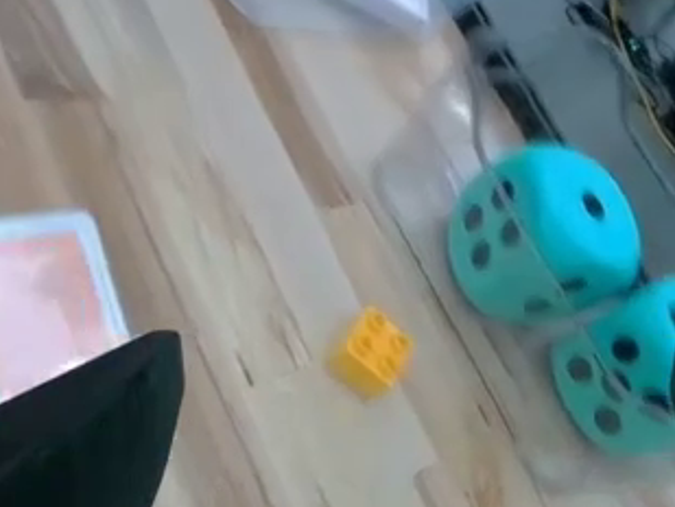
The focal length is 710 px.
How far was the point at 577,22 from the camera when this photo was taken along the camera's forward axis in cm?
275.8

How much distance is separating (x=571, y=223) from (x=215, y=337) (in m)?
0.194

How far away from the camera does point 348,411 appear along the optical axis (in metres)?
0.351

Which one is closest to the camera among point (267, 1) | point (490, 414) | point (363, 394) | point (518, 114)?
point (363, 394)

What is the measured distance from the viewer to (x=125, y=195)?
1.126 feet

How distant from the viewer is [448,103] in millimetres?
522

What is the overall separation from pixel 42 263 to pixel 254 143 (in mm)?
151

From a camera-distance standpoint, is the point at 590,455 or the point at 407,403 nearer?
the point at 407,403

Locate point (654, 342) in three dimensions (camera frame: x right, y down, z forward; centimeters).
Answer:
(17.2, 4.8, 37.9)

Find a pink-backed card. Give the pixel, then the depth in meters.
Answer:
[18, 304], 0.275 meters

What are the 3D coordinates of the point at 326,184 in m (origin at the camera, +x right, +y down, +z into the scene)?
(-0.006, -0.040, 0.417)

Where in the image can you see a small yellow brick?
(372,348)

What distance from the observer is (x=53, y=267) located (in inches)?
11.39

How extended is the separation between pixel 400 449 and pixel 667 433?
0.150m

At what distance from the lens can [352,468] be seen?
0.338 m

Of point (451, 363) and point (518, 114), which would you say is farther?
point (518, 114)

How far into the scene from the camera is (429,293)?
41.9cm

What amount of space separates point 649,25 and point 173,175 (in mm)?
3352

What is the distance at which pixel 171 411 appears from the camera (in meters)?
0.104
